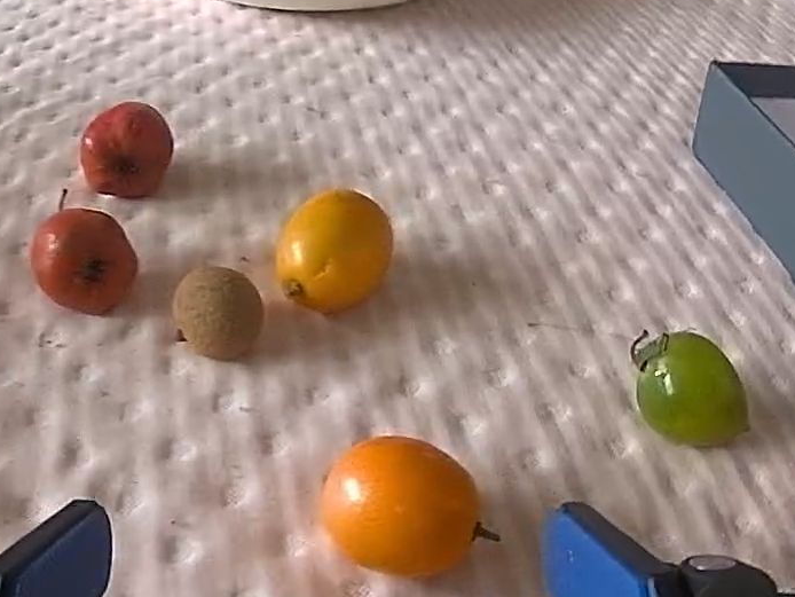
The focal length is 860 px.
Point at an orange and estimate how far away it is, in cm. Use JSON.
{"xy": [400, 505], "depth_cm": 17.4}
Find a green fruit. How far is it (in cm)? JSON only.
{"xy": [686, 391], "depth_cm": 20.5}
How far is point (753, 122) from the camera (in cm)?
28.0
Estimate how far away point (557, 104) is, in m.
0.358
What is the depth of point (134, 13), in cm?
42.2
